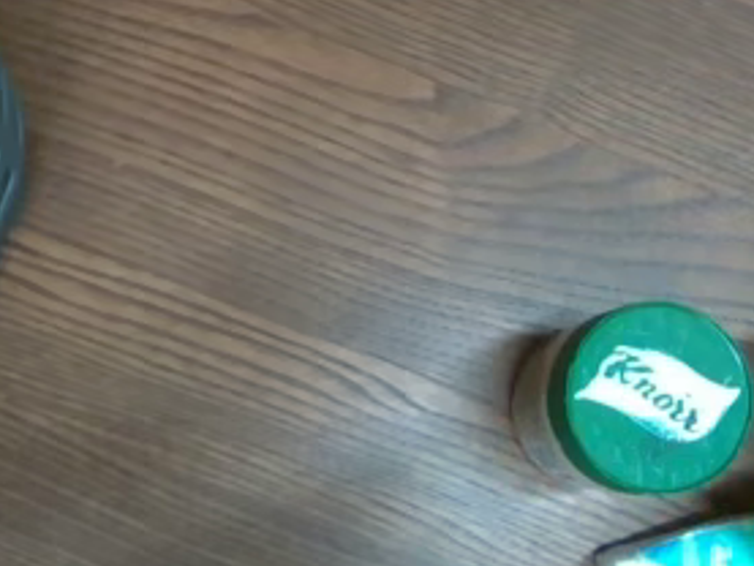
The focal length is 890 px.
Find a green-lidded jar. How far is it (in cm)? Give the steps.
Pixel: (632, 387)
Edge pixels: (632, 306), (632, 491)
Apparent size = 491 − 306 = 185 px
Actual size ≈ 6.2 cm
Depth = focal length × actual size / apparent size = 890 × 6.2 / 185 = 29.8 cm
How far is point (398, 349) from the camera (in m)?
0.374
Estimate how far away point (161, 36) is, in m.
0.375
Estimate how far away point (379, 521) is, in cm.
36.8
